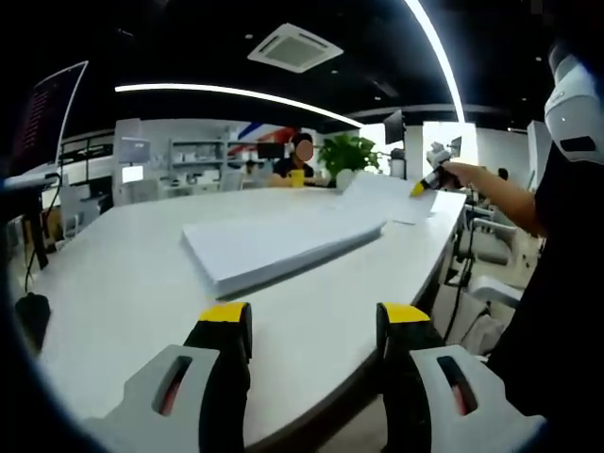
[INFO] sensor-to-single white sheet seen at 382,198 distance: 0.55 m.
[INFO] the yellow cup seen at 296,176 observed depth: 1.32 m.
[INFO] pixel 153,160 range from camera: 3.72 m.
[INFO] pixel 310,92 z distance from camera: 3.98 m.
[INFO] which farther pixel 172,138 vs pixel 171,292: Pixel 172,138.
[INFO] distance camera to pixel 293,62: 2.13 m.
